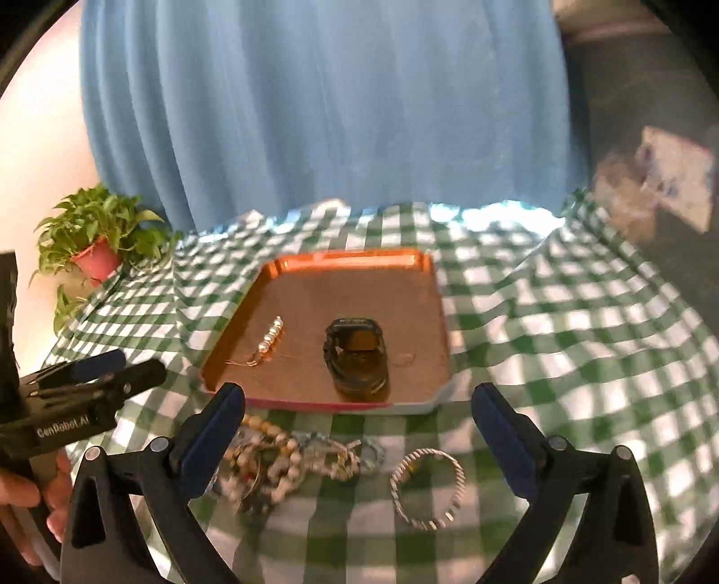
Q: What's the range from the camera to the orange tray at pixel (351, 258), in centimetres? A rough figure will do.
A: roughly 41 centimetres
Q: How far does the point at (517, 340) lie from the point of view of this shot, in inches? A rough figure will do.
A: roughly 10 inches
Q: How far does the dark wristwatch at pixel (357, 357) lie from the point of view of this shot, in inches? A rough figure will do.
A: roughly 10 inches
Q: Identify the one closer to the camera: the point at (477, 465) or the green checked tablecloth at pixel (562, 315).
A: the point at (477, 465)
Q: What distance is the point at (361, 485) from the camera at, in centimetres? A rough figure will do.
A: roughly 17 centimetres
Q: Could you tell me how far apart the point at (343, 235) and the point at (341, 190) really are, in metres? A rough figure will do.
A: roughly 0.13 metres
